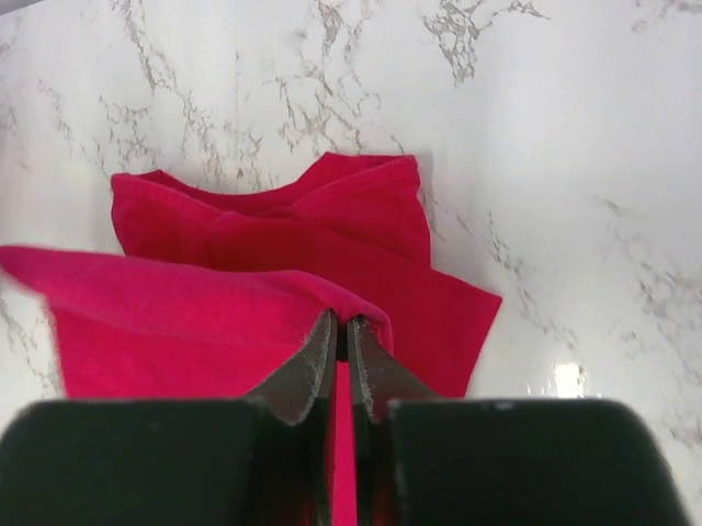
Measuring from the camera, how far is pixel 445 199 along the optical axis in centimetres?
24.2

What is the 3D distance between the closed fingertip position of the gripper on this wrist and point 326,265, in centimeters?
10.1

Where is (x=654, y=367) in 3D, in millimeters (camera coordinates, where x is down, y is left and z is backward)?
(50, -147, -205)

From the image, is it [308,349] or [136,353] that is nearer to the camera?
[308,349]

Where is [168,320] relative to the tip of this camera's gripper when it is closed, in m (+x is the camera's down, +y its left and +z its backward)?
(0.005, 0.079, -0.042)

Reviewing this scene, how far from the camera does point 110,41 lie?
0.34 metres

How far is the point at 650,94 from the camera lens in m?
0.21

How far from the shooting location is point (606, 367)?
212mm

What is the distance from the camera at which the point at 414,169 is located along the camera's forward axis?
0.787ft

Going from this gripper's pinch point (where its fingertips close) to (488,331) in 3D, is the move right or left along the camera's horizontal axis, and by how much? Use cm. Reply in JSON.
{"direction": "right", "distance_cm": 7.7}

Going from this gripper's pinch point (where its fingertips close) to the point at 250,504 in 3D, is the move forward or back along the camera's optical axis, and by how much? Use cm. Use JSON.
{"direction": "back", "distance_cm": 11.6}

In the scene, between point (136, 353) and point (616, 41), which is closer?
point (616, 41)

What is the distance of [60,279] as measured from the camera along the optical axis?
216 millimetres

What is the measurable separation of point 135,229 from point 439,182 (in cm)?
20.2

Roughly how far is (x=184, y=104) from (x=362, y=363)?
282 millimetres

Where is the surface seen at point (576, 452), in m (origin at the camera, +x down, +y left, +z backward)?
(0.014, -0.017, -0.031)

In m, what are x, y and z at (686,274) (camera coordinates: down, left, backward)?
(0.005, -0.160, -0.202)

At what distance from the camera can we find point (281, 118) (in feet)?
0.92

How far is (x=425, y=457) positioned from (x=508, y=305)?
0.21m

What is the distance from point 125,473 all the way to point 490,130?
242mm

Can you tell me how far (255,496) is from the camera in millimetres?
34

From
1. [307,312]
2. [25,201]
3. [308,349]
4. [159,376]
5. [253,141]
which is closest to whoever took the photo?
[308,349]

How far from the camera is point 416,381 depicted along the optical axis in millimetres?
88

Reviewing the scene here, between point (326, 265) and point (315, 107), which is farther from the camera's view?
point (315, 107)

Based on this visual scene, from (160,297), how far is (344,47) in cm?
18.8

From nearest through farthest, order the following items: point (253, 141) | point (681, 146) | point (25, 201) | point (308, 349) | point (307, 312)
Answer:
point (308, 349) < point (307, 312) < point (681, 146) < point (253, 141) < point (25, 201)

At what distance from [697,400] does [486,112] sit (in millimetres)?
176
